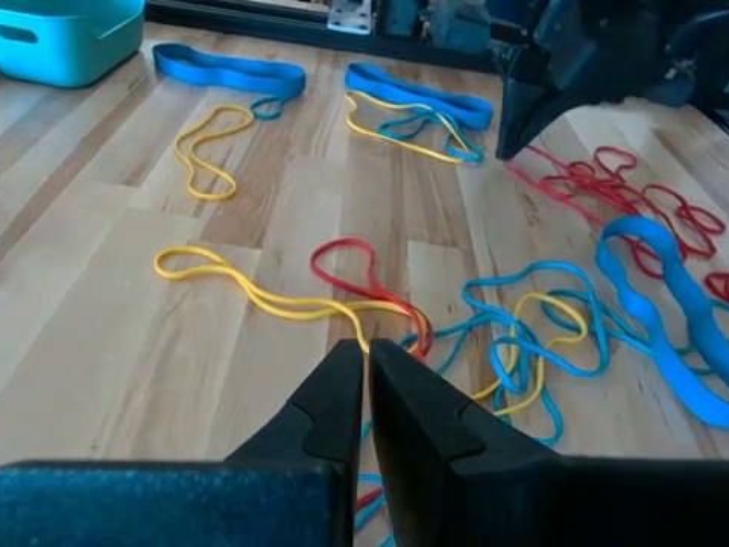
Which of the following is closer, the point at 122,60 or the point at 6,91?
the point at 6,91

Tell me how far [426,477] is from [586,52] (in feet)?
0.995

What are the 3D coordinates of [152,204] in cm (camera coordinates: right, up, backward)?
(-13.5, 4.4, -30.3)

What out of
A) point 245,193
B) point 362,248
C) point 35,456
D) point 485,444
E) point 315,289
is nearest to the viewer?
point 485,444

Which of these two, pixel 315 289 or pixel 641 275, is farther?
pixel 641 275

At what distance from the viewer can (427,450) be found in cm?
6.7

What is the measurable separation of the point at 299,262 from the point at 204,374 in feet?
0.304

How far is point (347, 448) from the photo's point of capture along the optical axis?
61 mm

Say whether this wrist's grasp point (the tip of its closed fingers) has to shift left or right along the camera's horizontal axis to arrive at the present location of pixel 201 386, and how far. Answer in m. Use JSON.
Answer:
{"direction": "left", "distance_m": 0.074}

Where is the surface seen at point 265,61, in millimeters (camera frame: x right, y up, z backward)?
(-95, 202, -462)

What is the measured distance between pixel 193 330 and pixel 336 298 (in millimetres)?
78

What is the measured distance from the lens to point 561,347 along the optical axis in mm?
271

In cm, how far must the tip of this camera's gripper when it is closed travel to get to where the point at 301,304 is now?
15.5

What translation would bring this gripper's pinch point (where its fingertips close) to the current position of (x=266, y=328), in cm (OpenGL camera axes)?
(-5.0, -0.8, -13.5)

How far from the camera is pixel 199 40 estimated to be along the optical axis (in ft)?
1.733

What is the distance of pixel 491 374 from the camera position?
249 mm

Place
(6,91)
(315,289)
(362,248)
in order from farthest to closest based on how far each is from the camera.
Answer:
(6,91) → (362,248) → (315,289)

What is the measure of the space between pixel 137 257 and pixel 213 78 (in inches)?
9.75

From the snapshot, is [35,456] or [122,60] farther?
[122,60]

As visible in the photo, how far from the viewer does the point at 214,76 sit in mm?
443

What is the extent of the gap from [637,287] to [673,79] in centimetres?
14.1

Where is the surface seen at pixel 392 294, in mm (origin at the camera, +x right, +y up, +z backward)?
(15, -11, -275)

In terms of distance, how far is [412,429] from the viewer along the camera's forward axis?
72 mm

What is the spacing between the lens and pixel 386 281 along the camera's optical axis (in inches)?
11.28

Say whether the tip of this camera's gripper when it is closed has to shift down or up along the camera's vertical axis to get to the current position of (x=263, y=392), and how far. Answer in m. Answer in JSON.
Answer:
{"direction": "down", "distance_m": 0.033}

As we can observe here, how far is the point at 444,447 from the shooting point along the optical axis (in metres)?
0.062

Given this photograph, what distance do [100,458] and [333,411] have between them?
6.47 inches
